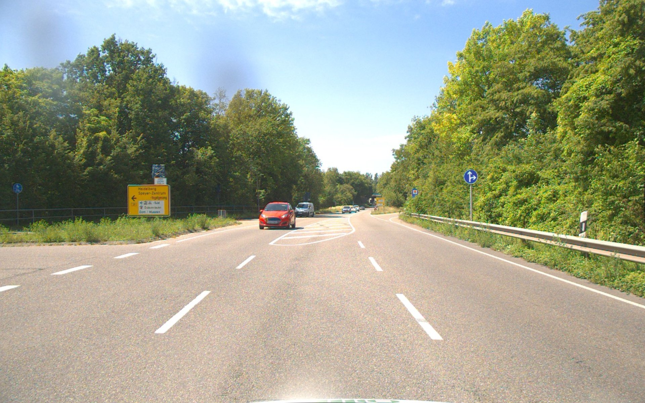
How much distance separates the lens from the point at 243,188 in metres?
65.1

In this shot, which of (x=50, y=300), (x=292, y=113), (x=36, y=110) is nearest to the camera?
(x=50, y=300)

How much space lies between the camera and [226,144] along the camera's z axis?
63.8 metres

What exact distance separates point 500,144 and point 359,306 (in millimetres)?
23675

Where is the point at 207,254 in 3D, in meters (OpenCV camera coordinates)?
(-3.33, 1.49, 15.05)

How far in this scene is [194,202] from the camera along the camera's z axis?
53307 millimetres

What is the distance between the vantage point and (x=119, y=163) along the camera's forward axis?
42.1 metres

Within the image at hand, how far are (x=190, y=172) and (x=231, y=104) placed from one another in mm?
23007

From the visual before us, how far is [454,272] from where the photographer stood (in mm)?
11621

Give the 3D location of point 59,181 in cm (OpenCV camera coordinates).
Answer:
(-1831, -112, 3708)

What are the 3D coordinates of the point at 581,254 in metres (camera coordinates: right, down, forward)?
(5.76, 1.21, 12.33)

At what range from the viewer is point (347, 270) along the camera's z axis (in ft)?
38.8

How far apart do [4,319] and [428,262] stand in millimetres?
9610

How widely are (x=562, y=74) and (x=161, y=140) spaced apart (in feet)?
108

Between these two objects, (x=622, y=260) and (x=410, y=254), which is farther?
(x=410, y=254)

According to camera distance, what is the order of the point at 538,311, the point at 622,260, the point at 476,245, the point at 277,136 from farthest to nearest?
the point at 277,136
the point at 476,245
the point at 622,260
the point at 538,311

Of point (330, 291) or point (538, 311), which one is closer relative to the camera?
point (538, 311)

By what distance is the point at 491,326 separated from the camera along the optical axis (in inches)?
264

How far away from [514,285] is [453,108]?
2874 centimetres

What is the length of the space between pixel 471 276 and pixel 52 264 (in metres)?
9.56

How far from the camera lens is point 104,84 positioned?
161ft

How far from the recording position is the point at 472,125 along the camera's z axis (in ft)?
115
